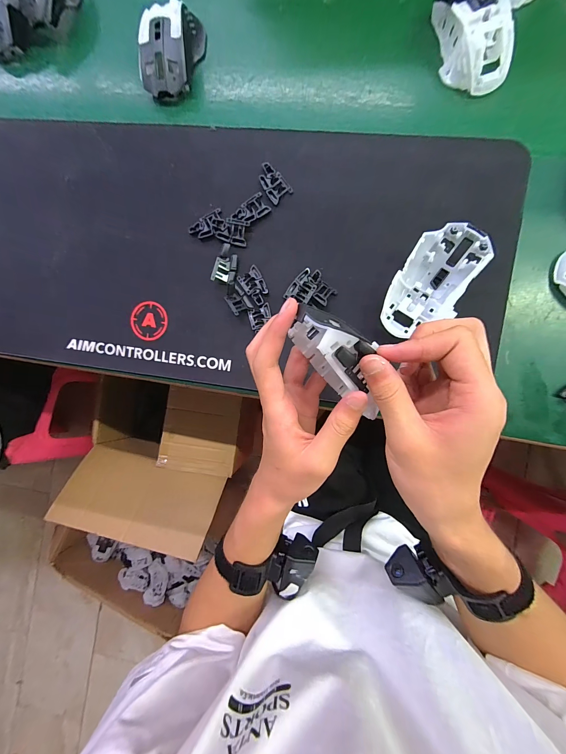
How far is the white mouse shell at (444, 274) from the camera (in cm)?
28.6
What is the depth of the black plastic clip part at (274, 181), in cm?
31.6
